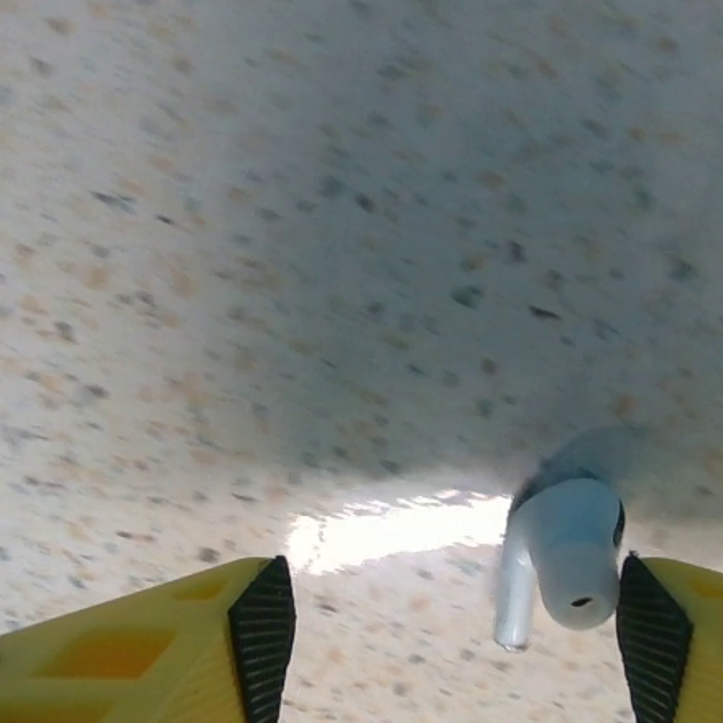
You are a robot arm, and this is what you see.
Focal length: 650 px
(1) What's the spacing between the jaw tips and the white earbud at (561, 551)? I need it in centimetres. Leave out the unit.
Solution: 1.7
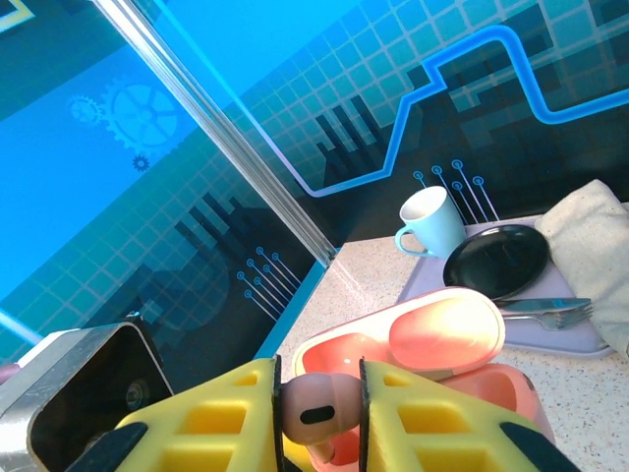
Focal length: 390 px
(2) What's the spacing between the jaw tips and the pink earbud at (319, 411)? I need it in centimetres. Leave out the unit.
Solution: 1.2
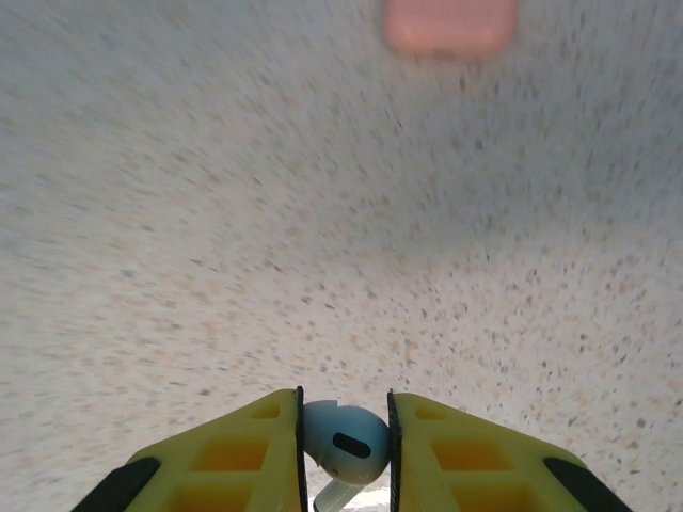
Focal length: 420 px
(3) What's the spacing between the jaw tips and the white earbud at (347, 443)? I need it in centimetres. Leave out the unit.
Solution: 1.0
